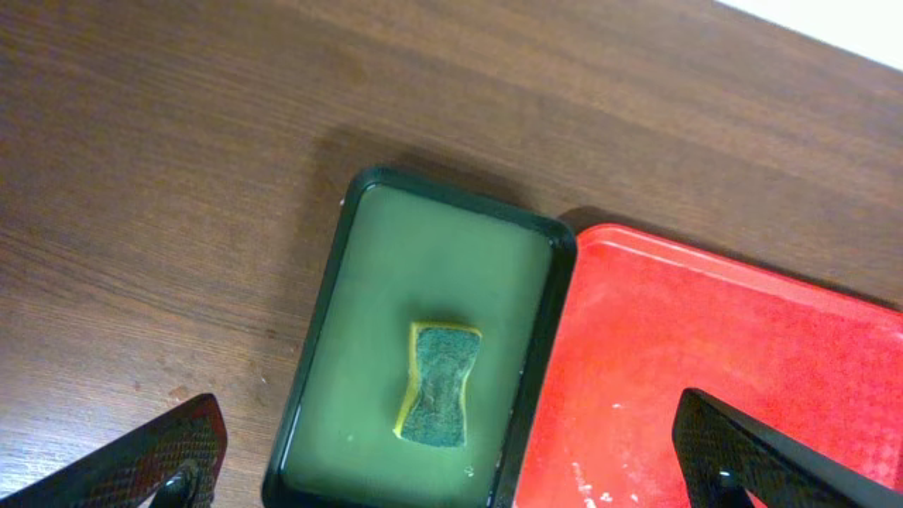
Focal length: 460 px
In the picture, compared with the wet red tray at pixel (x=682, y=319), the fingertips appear lower.
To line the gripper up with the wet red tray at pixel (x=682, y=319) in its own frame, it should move 21.5 cm to the right and 17.0 cm down.
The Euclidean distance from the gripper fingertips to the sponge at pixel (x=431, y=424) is 27.8 cm.
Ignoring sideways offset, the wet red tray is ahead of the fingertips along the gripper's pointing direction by 28.6 cm.
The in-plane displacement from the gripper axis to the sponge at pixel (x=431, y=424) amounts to 1.6 cm to the left and 20.2 cm down.
